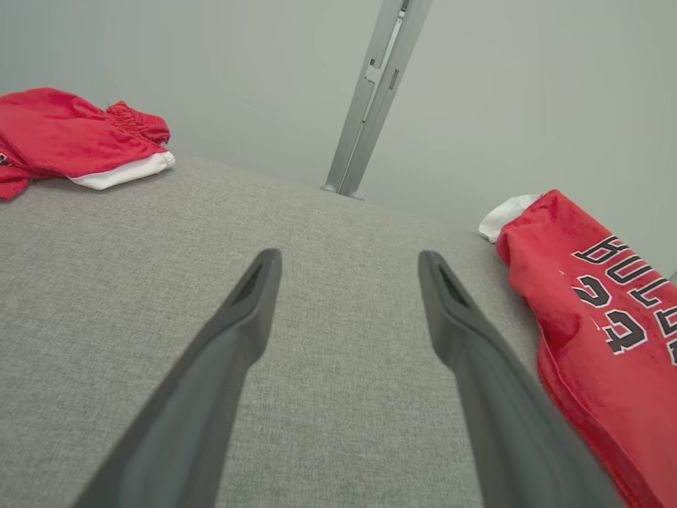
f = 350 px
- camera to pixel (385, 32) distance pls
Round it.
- 59 centimetres or so.
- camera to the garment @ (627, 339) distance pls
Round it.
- 33 centimetres or so.
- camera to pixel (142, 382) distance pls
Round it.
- 18 centimetres or so.
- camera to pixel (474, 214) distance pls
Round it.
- 80 centimetres or so.
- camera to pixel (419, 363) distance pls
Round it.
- 24 centimetres or so.
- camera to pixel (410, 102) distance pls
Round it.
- 66 centimetres or so.
